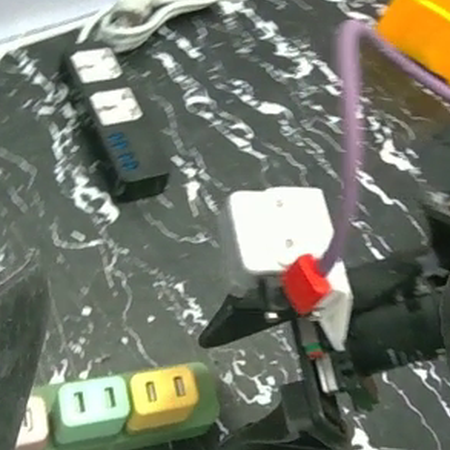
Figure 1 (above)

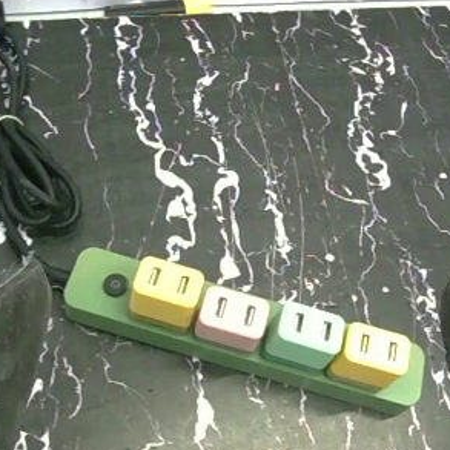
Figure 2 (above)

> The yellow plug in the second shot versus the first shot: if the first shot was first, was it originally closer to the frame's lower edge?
yes
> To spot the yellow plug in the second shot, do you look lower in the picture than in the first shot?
no
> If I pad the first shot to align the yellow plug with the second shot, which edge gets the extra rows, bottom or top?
bottom
